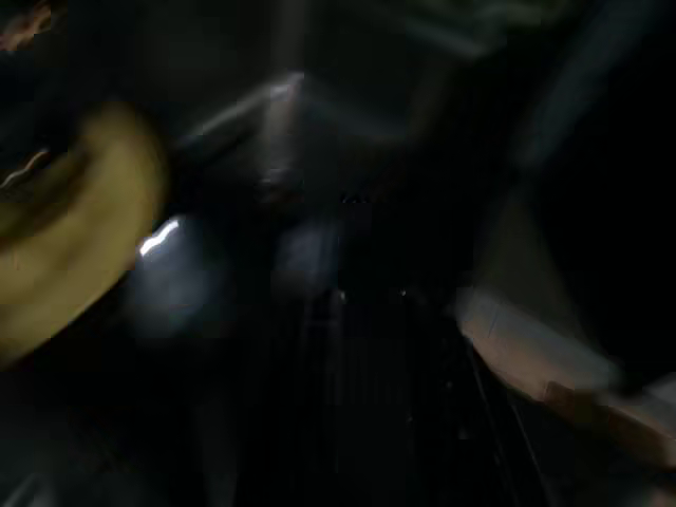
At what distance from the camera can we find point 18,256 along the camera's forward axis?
190 mm

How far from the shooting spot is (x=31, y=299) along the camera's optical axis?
0.188 m

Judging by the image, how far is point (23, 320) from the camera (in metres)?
0.186

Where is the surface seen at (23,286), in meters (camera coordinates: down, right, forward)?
(0.016, -0.138, 0.188)

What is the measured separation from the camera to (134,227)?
21.1 cm

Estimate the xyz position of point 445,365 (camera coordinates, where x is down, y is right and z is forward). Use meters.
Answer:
(0.021, 0.019, 0.078)

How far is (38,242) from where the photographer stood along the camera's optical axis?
0.637 feet

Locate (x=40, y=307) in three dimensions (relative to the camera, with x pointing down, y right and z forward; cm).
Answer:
(2.5, -13.1, 18.8)

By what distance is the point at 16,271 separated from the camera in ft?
0.616

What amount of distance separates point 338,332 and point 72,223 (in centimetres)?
16.8

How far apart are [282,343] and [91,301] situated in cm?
15.3

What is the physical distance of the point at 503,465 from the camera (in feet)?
0.204

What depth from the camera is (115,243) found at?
0.206 m

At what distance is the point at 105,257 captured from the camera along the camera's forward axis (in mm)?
202
